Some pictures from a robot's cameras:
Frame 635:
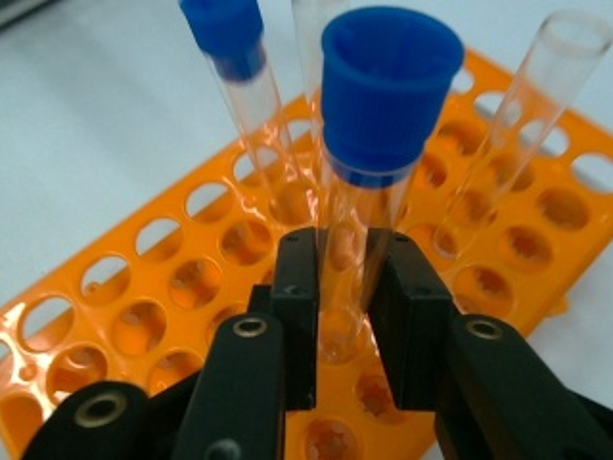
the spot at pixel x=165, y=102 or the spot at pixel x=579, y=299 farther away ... The spot at pixel x=165, y=102
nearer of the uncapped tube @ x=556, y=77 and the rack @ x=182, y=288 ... The uncapped tube
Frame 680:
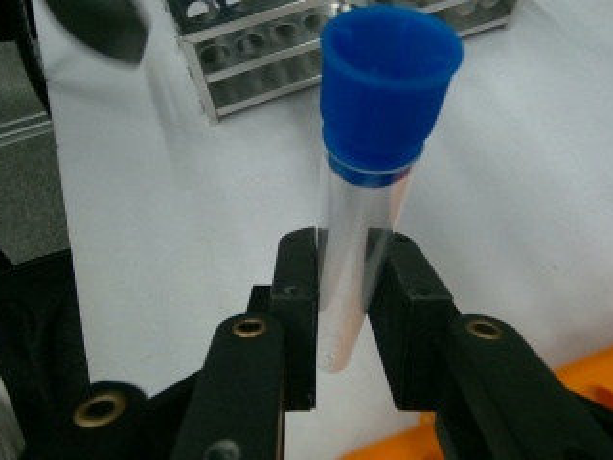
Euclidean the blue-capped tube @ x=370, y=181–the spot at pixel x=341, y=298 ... 3 cm
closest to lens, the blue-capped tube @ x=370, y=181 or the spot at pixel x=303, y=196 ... The blue-capped tube @ x=370, y=181
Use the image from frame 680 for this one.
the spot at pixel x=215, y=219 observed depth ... 26 cm
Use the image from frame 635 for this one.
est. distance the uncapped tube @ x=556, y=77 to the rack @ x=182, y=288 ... 12 cm
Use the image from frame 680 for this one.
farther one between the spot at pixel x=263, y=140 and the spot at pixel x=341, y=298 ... The spot at pixel x=263, y=140
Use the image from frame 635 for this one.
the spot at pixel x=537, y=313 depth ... 13 cm
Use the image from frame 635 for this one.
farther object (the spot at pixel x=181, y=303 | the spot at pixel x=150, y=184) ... The spot at pixel x=150, y=184
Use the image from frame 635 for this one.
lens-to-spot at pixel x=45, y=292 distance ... 14 cm
